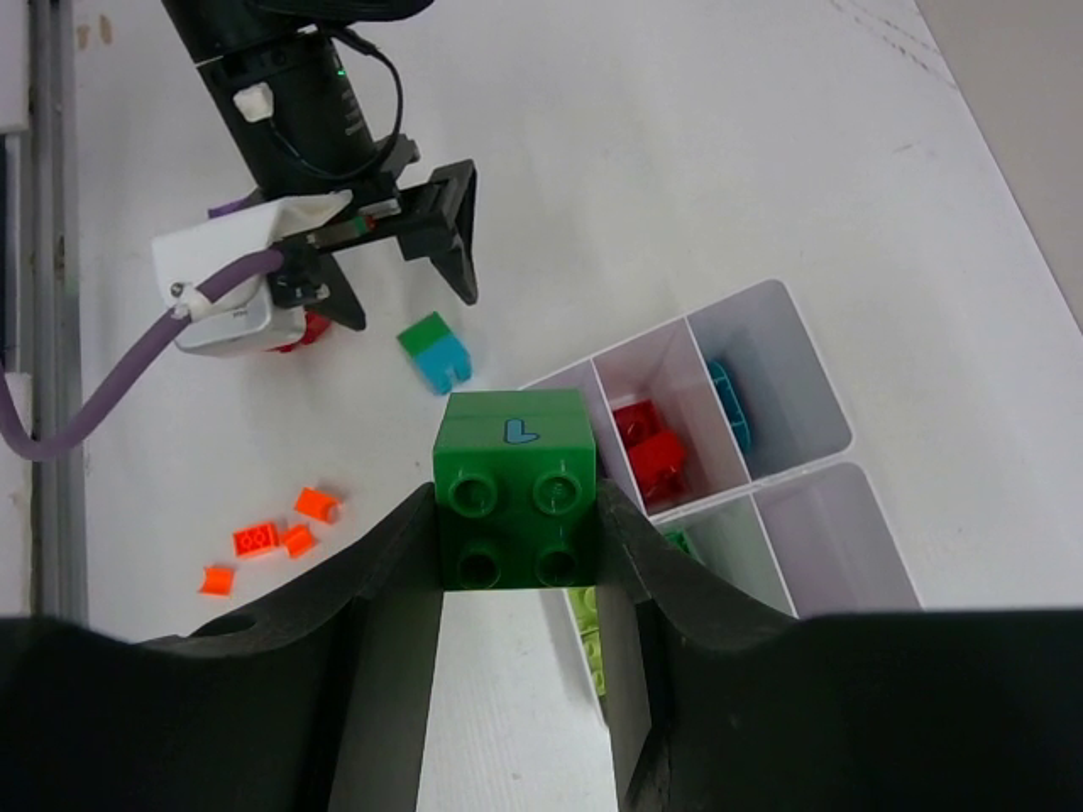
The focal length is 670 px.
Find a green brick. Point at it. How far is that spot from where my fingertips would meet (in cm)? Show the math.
Where the fingertips would meet: at (521, 497), depth ~ 14.9 cm
Green brick: at (418, 337), depth ~ 43.7 cm
Ahead = object depth - fingertip depth = 43.7 - 14.9 = 28.8 cm
Right of the fingertips ~ -7.7 cm
Down from the fingertips ~ -6.7 cm
Distance = sqrt(ahead**2 + right**2 + down**2) = sqrt(28.8**2 + (-7.7)**2 + (-6.7)**2) = 30.6 cm
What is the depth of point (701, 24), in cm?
55.1
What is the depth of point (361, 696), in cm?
7.7
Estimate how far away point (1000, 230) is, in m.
0.496
